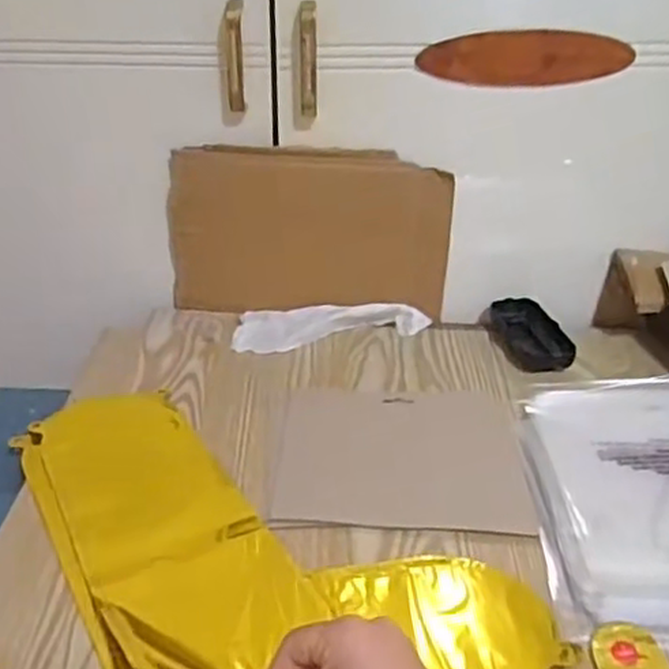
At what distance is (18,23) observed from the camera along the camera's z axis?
2.795 feet

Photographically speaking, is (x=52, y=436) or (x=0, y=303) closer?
(x=52, y=436)

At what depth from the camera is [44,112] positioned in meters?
0.900

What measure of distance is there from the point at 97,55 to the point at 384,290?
437 millimetres

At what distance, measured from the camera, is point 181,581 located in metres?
0.525

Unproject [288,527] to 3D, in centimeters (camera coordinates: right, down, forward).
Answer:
(-3.4, 13.9, 57.5)

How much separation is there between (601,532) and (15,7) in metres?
0.793

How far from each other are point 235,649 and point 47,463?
0.235 m

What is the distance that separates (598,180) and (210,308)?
1.392ft

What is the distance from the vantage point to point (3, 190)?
0.924 meters

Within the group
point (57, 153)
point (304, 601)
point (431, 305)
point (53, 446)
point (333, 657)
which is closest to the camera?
point (333, 657)

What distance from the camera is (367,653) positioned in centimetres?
40.5

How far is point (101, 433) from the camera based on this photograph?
0.652 meters

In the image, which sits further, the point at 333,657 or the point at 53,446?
the point at 53,446

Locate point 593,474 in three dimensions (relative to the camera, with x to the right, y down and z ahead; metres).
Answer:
(0.201, 0.109, 0.628)

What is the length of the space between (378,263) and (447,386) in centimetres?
15.3

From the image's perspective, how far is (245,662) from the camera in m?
0.477

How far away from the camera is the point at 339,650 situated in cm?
41.0

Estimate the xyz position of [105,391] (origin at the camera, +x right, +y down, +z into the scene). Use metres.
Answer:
(-0.212, 0.053, 0.721)

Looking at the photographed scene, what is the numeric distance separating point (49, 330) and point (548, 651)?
2.383ft

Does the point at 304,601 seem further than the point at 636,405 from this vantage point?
No

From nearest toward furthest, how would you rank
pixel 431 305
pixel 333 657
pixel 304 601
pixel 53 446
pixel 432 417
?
pixel 333 657 < pixel 304 601 < pixel 53 446 < pixel 432 417 < pixel 431 305

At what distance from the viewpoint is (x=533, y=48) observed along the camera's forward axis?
70.9 centimetres
